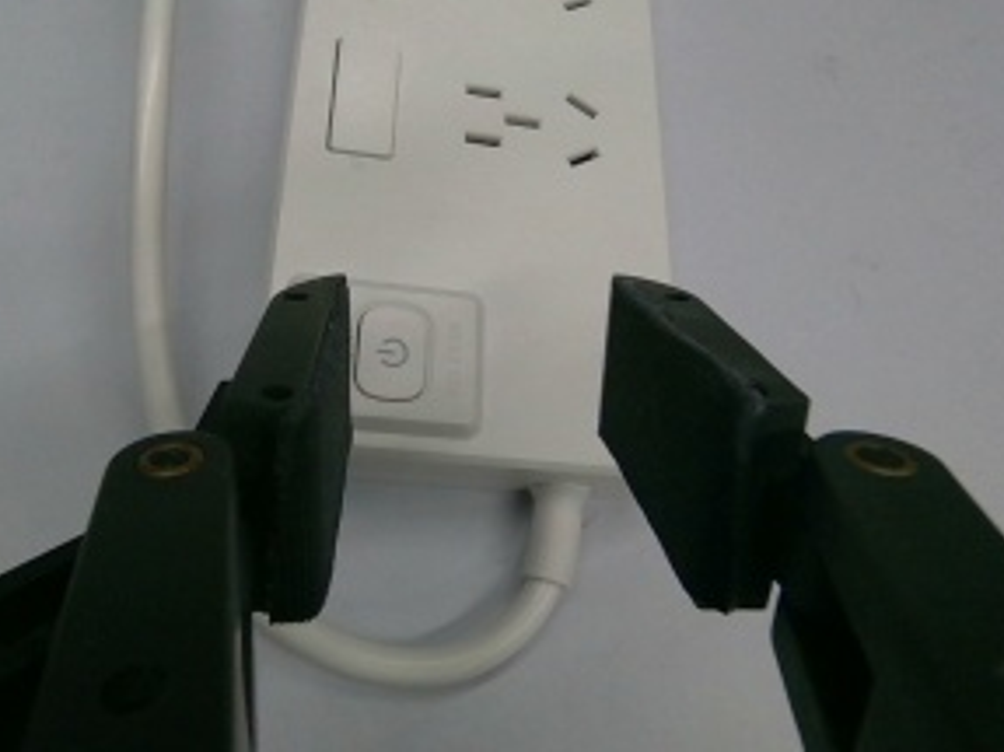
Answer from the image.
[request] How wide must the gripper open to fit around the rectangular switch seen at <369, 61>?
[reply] about 1.4cm
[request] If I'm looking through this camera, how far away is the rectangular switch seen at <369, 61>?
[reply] about 16.8cm
